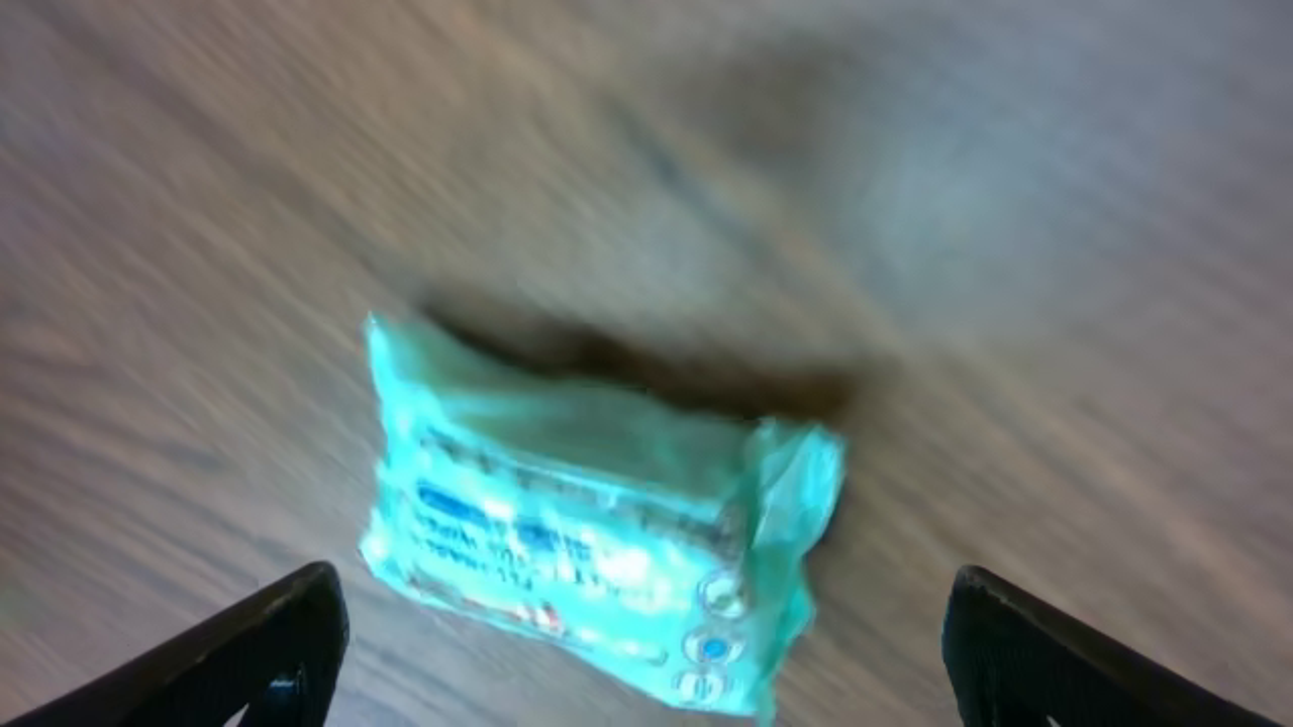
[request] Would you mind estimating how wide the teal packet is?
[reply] 0.063 meters
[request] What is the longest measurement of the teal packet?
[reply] 0.106 meters
